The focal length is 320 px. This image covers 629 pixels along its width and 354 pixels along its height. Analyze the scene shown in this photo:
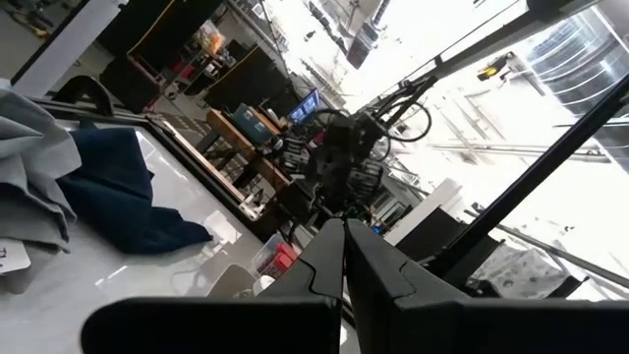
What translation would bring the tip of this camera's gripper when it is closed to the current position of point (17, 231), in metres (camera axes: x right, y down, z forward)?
(-0.258, 0.024, 0.151)

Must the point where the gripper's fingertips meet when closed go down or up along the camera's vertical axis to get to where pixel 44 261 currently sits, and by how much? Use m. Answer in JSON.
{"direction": "down", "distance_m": 0.048}

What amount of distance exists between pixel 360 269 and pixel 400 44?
437.3 centimetres

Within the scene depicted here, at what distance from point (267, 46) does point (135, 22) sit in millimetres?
1861

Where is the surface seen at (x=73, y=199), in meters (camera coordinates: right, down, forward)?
(-0.268, 0.021, 0.346)

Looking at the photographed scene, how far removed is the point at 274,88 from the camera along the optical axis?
4.91 meters

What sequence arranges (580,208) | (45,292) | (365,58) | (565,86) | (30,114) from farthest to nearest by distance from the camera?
(365,58) → (580,208) → (565,86) → (30,114) → (45,292)

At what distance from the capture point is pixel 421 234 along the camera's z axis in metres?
4.02

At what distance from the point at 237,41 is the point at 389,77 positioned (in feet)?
7.73

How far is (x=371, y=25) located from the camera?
13.491 feet

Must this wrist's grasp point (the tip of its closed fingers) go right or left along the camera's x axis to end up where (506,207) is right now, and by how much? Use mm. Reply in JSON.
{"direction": "right", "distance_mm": 438}

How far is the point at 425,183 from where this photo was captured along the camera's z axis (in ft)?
14.99

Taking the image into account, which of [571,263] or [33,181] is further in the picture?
[571,263]

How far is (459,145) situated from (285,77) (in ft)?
8.95

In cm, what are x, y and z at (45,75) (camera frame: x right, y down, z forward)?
(-168.0, -64.9, 195.3)

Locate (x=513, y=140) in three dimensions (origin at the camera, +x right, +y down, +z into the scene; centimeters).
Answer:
(242.4, -49.1, 389.0)

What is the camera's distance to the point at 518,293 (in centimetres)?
260.1

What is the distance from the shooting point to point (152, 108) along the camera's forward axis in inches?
143.81

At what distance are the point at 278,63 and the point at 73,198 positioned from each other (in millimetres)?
4876

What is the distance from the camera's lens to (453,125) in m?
4.35

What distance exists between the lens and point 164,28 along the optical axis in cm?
351.3

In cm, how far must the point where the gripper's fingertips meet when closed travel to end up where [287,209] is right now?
63.7

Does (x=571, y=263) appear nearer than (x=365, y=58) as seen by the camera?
Yes

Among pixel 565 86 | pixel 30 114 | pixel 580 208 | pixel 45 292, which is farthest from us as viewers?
pixel 580 208

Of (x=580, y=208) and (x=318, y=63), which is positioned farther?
(x=318, y=63)

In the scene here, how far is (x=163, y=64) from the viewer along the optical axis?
11.857 ft

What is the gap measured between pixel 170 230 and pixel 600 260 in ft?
15.30
